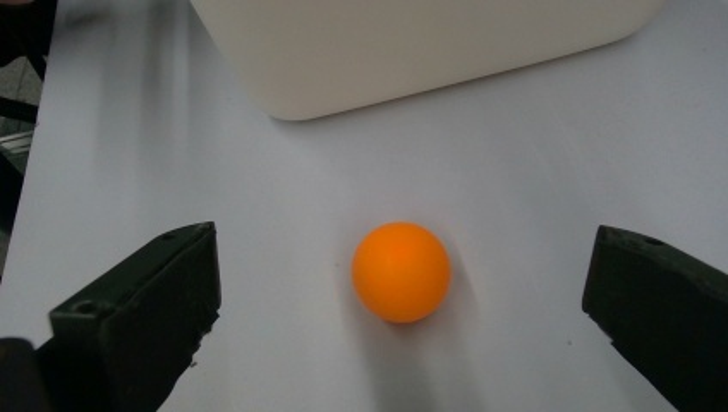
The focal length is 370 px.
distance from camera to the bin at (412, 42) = 17.7 cm
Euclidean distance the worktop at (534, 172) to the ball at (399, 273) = 10.2 cm
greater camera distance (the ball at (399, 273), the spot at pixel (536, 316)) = The spot at pixel (536, 316)
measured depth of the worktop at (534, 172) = 19.1 cm
